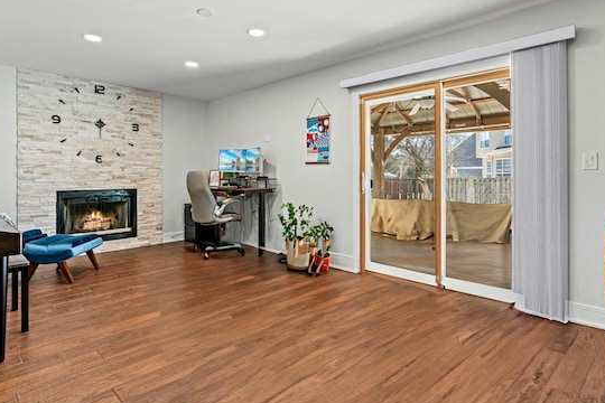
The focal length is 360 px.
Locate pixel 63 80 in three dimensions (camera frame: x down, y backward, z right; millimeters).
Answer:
(-1600, -4678, -3135)

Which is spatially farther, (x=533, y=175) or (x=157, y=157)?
(x=157, y=157)

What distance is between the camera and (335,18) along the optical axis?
2890mm

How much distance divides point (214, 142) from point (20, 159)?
2614mm

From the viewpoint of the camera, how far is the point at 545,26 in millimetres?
2599

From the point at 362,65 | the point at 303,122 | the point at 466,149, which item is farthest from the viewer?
the point at 303,122

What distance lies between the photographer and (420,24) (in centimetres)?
296

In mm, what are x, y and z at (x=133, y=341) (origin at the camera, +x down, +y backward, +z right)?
(896, -2319, -1076)

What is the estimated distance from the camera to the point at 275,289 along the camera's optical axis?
3363mm

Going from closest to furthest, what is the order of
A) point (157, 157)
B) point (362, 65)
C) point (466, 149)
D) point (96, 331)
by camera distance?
point (96, 331) < point (466, 149) < point (362, 65) < point (157, 157)

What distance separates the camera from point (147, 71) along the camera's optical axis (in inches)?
173

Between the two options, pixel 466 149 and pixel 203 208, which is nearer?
pixel 466 149

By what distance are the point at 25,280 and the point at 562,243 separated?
3.73m

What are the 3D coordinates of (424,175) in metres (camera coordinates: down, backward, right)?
(-0.26, -3.51, 1.21)

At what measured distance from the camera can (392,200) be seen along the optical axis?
3.86 m

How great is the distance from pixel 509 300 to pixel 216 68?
12.8 feet

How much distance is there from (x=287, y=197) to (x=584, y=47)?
11.0ft

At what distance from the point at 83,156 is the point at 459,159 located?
4.75 meters

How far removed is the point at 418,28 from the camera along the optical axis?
306 cm

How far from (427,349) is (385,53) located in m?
2.82

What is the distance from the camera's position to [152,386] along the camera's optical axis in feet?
5.99

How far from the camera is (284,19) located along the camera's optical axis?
293 cm
